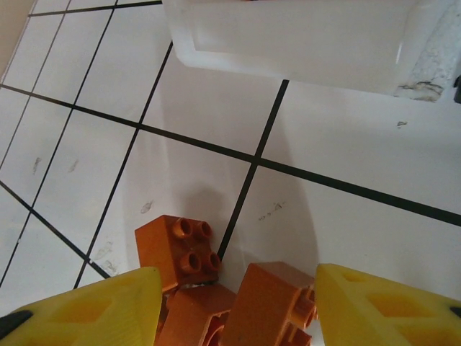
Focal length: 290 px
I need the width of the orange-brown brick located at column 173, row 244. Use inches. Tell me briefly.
For the orange-brown brick located at column 173, row 244, the width is 1.3 in.

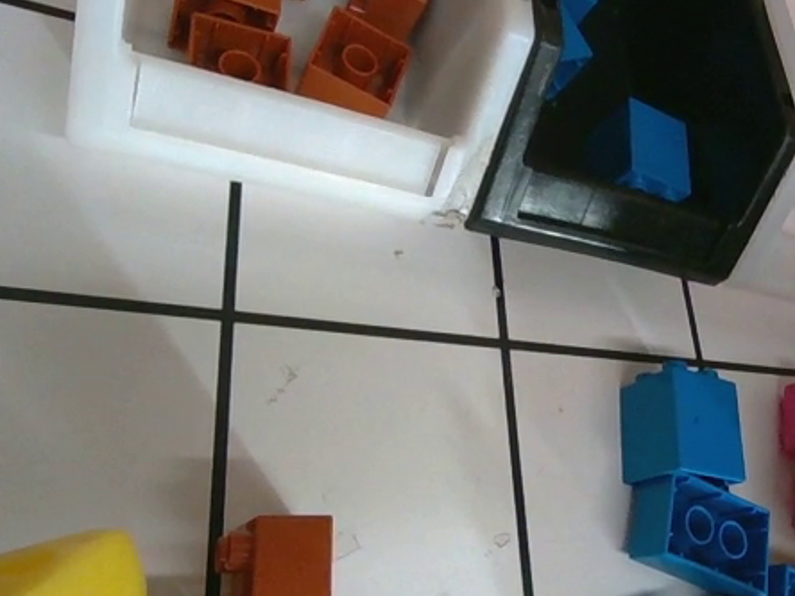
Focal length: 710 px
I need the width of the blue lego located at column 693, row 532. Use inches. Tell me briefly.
For the blue lego located at column 693, row 532, the width is 1.4 in.

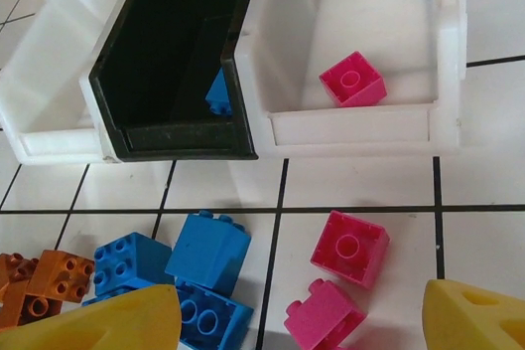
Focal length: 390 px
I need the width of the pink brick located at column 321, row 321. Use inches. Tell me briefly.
For the pink brick located at column 321, row 321, the width is 1.3 in.

